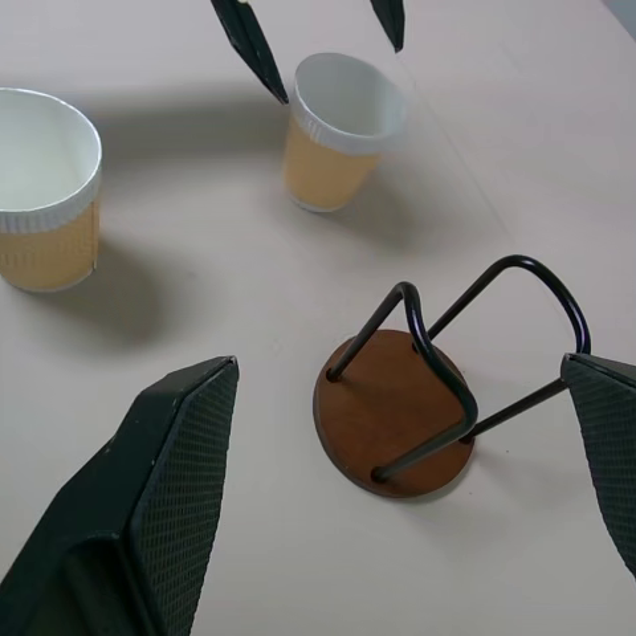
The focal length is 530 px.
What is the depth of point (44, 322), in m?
0.288
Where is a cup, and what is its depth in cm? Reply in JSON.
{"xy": [15, 155], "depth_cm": 26.9}
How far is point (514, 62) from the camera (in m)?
0.559
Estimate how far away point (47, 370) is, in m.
0.277
